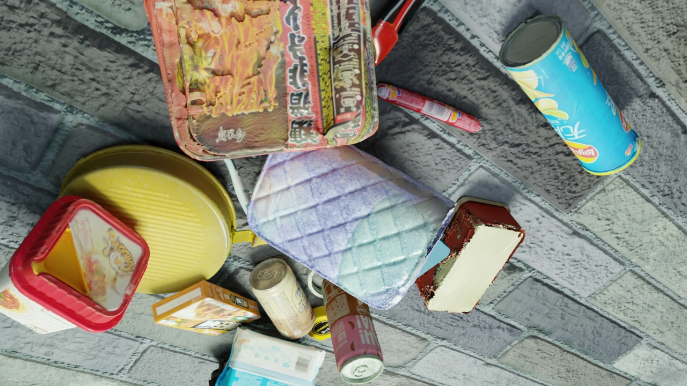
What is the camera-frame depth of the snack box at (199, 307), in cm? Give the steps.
Opposite edges: (164, 299), (259, 318)
Real size parallel to the image plane ≈ 12.8 cm
Size in the image = √((259 - 164)² + (318 - 299)²) = 97 px
Focal length ≈ 490 px
Depth = focal length × real size / size in the image = 490 × 12.8 / 97 = 64.7 cm
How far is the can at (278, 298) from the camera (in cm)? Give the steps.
Opposite edges: (260, 262), (304, 335)
Real size parallel to the image plane ≈ 11.8 cm
Size in the image = √((304 - 260)² + (335 - 262)²) = 85 px
Depth = focal length × real size / size in the image = 490 × 11.8 / 85 = 68.0 cm
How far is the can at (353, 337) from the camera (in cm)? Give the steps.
Opposite edges: (331, 282), (353, 383)
Real size parallel to the image plane ≈ 13.5 cm
Size in the image = √((353 - 331)² + (383 - 282)²) = 103 px
Depth = focal length × real size / size in the image = 490 × 13.5 / 103 = 64.2 cm
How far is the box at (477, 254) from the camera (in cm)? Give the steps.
Opposite edges: (498, 202), (441, 311)
Real size parallel to the image plane ≈ 17.2 cm
Size in the image = √((498 - 441)² + (311 - 202)²) = 123 px
Depth = focal length × real size / size in the image = 490 × 17.2 / 123 = 68.5 cm
